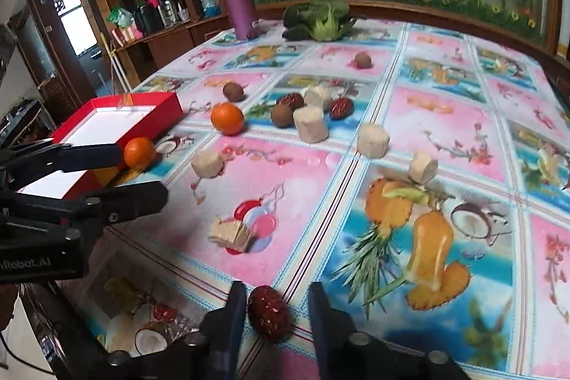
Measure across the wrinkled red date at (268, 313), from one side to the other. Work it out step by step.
Actual size ≈ 2.0 cm
Opposite edges: (251, 326), (285, 302)
Apparent size = √((285 − 251)² + (326 − 302)²) = 42 px
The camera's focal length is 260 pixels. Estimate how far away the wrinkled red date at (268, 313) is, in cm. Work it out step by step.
Depth = focal length × actual size ÷ apparent size = 260 × 2.0 ÷ 42 = 12.4 cm
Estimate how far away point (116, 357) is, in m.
0.062
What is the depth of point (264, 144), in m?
0.227
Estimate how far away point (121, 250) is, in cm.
18.0
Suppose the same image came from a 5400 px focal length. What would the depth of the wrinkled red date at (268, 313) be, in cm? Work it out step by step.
Depth = focal length × actual size ÷ apparent size = 5400 × 2.0 ÷ 42 = 257.1 cm
